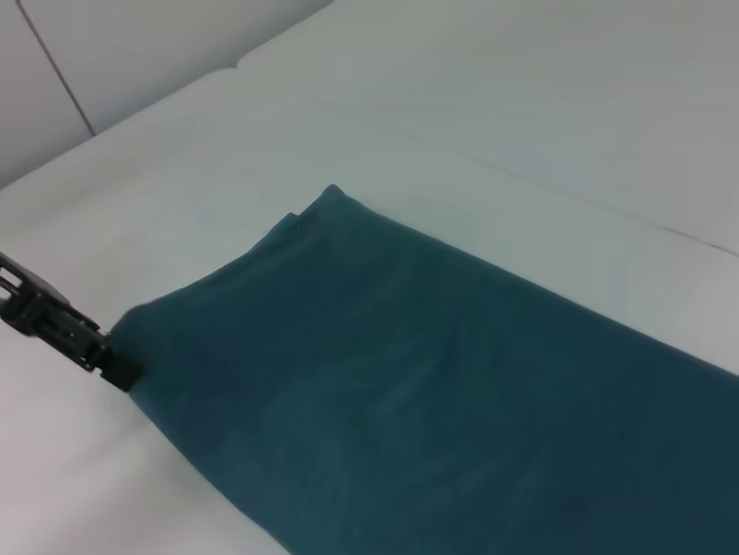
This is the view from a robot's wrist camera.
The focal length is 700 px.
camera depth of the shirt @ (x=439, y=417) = 36.7cm.
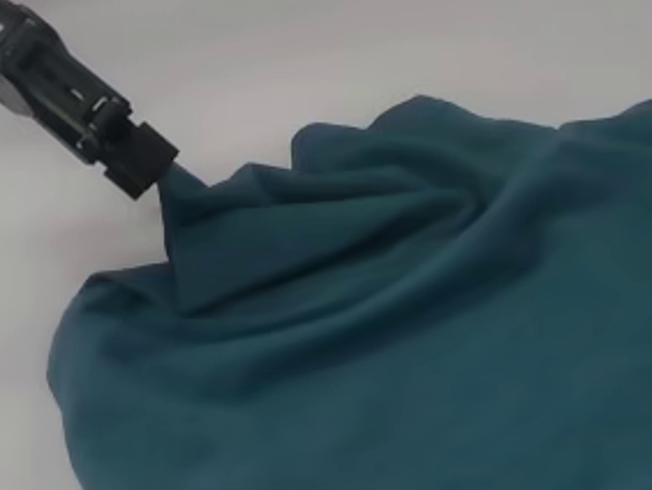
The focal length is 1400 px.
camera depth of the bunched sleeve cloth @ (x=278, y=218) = 54.2cm.
